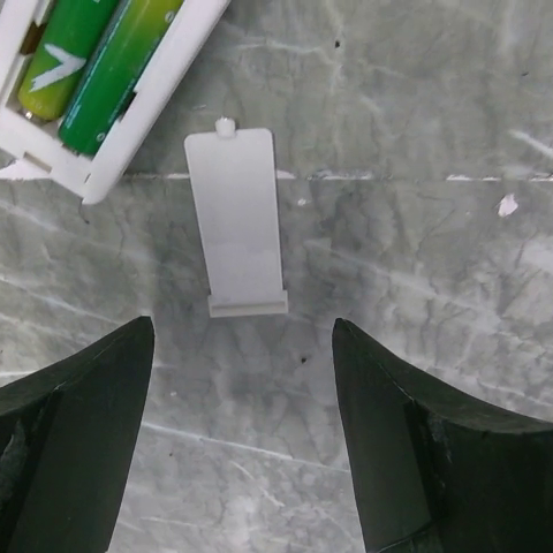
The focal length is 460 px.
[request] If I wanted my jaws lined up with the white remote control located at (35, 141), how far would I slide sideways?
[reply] From here, 4.6 centimeters to the left.
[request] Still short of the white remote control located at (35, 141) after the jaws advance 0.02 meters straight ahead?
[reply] no
